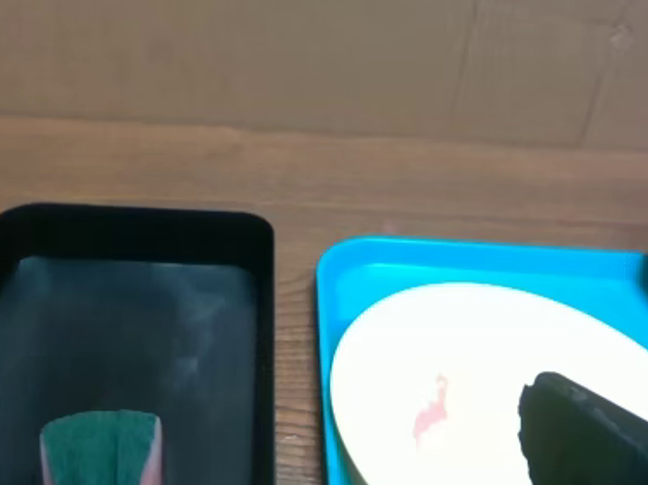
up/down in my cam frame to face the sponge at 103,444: Down.
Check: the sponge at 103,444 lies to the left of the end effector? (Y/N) Y.
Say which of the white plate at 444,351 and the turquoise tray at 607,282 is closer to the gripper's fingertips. The white plate.
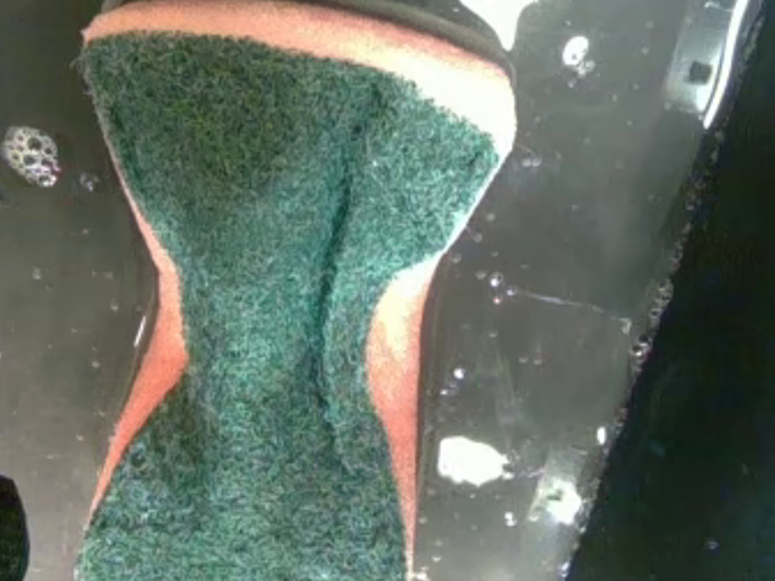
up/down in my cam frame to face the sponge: Up.
